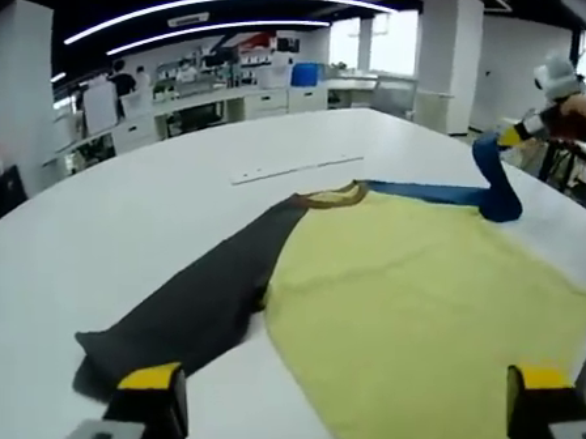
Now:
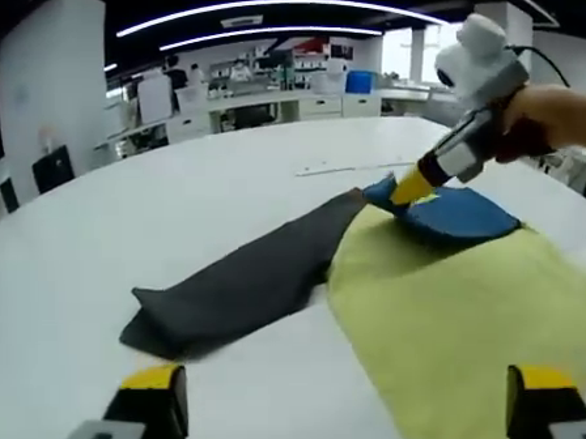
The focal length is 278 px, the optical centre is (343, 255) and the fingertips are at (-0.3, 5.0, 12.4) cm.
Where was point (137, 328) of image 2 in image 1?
[86, 376]
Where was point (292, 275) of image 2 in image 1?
[230, 301]
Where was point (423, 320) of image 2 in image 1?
[372, 339]
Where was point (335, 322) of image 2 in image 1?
[276, 353]
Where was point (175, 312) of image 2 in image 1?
[120, 356]
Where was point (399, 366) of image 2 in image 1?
[347, 394]
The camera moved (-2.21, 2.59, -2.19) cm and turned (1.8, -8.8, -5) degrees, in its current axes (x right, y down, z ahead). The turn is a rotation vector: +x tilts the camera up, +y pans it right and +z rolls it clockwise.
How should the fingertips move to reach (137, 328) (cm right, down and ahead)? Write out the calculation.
Match in image 1: (86, 376)
Lens distortion: too large to triangulate
Depth by eye ≈ 22.8 cm
Right of the camera ≈ -21.9 cm
Down from the camera ≈ 7.8 cm
Offset = (right, down, depth) − fingertips = (-21.9, 7.8, 22.8) − (-0.3, 5.0, 12.4) = (-21.6, 2.8, 10.4) cm
If I closed now, would that point be between the fingertips? no
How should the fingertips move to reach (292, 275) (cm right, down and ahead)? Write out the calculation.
Match in image 1: (230, 301)
Lens distortion: too large to triangulate
Depth by eye ≈ 30.1 cm
Right of the camera = (x − centre x) × depth ÷ focal length = (292 − 343) × 30.1 ÷ 278 = -5.5 cm
Down from the camera = (y − centre y) × depth ÷ focal length = (275 − 255) × 30.1 ÷ 278 = 2.2 cm
Offset = (right, down, depth) − fingertips = (-5.5, 2.2, 30.1) − (-0.3, 5.0, 12.4) = (-5.2, -2.8, 17.7) cm
If I closed now, would that point be between the fingertips? no
